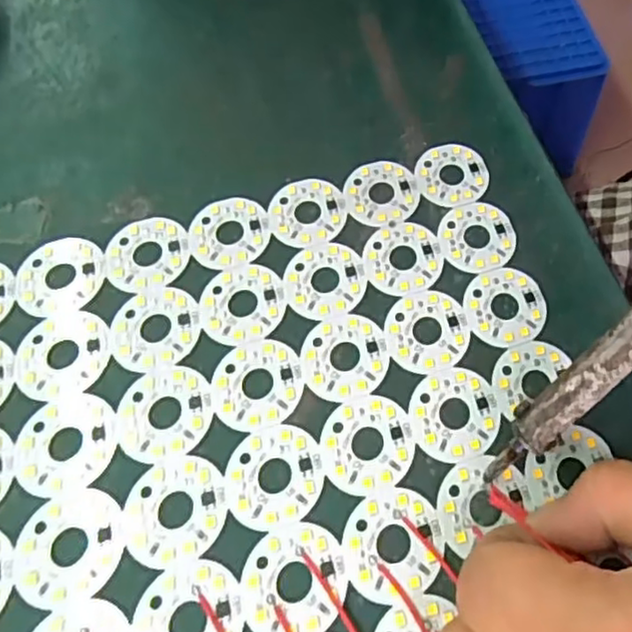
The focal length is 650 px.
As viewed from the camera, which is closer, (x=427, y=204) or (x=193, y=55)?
(x=427, y=204)

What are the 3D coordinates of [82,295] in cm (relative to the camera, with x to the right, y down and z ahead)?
(-8.2, -1.1, 26.7)

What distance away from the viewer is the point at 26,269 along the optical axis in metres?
0.273

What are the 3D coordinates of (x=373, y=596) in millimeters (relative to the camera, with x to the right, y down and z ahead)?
(20, 81, 219)

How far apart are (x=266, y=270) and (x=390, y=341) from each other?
5.5 cm

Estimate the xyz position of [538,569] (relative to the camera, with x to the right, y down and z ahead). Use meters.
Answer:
(0.057, 0.061, 0.171)

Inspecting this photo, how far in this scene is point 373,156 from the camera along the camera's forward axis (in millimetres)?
272

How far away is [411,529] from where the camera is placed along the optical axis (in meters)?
0.223

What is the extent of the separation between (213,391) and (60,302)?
0.068 m

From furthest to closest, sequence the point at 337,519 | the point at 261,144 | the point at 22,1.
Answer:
1. the point at 22,1
2. the point at 261,144
3. the point at 337,519

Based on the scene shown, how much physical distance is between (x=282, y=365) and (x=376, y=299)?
0.041 meters

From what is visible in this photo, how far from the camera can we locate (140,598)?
229 millimetres

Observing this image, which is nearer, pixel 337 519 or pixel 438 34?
pixel 337 519

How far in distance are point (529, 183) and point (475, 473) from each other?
11.6cm

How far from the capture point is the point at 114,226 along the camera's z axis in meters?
0.276

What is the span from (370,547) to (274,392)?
0.059m

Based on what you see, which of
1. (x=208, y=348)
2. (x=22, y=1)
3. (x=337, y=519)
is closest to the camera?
(x=337, y=519)

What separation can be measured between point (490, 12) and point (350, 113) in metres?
0.769

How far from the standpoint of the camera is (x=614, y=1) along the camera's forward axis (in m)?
1.273

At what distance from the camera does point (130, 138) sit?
11.41 inches

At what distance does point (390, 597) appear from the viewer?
0.217 m

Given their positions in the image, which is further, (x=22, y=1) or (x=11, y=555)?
(x=22, y=1)

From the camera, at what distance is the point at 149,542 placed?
23.4cm
